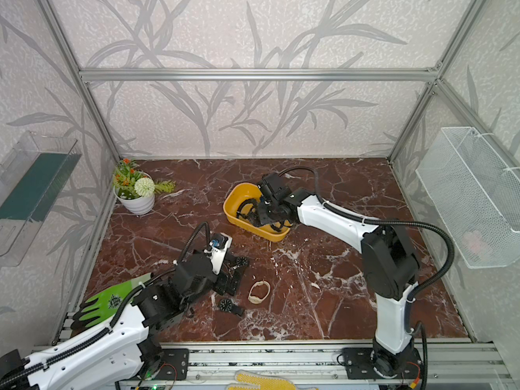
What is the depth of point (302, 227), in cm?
102.5
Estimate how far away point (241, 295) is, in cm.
86.4
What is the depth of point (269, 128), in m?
1.164
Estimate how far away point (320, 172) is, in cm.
119.5
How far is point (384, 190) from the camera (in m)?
1.129
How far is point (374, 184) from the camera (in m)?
1.147
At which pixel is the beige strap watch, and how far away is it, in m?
(255, 300), 0.839 m
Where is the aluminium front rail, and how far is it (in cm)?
(158, 363), 66.3 cm
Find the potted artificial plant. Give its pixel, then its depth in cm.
(135, 190), 94.0 cm
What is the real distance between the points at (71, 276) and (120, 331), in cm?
57.0
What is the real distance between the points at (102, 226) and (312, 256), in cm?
75.2
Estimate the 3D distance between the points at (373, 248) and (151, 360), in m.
0.537
